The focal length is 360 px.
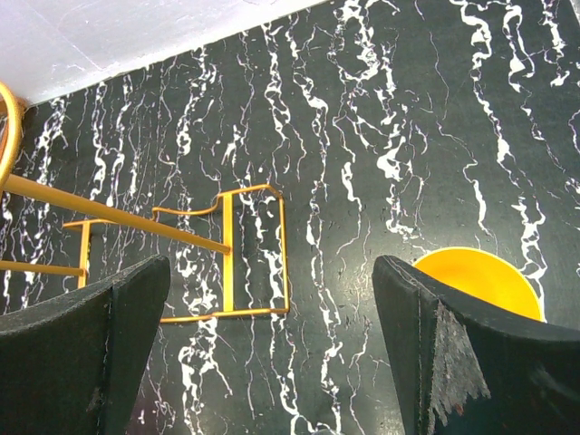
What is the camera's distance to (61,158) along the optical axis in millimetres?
648

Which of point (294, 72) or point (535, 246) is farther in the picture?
point (294, 72)

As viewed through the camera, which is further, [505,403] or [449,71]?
[449,71]

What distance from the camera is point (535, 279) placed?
1.169 feet

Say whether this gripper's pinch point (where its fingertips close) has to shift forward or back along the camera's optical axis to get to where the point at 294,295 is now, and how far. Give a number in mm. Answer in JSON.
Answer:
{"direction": "forward", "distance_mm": 285}

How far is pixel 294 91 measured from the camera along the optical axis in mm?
514

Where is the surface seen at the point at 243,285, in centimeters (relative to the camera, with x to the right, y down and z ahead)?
(-6.1, 8.4, 46.1)

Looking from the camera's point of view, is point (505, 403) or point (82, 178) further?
point (82, 178)

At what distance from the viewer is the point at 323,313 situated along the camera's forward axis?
41.8 centimetres

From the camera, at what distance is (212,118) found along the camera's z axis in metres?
0.552

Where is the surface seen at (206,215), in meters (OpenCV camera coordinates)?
(-0.120, -0.008, 0.508)

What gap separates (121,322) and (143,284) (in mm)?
19

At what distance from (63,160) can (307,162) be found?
467 mm

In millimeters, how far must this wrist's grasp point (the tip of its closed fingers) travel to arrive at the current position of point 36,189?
157

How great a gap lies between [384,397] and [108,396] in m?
0.344

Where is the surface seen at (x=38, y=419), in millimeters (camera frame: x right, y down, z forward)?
(-50, 39, 70)

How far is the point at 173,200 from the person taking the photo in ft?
1.754

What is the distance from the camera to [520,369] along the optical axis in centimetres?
6.0

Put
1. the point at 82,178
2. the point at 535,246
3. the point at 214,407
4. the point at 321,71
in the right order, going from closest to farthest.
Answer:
the point at 535,246 < the point at 214,407 < the point at 321,71 < the point at 82,178

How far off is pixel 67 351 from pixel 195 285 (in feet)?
1.376

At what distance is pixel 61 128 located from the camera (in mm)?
671

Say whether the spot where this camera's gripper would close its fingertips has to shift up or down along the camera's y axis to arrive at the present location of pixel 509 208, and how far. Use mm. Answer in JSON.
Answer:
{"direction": "up", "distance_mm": 30}

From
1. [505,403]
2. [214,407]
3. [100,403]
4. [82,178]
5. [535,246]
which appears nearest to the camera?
[505,403]

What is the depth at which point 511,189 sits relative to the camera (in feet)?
1.263

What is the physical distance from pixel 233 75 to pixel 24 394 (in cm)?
56.2

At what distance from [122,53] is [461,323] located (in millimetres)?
728

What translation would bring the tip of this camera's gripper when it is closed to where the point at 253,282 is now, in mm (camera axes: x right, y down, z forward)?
(-40, 62, 308)
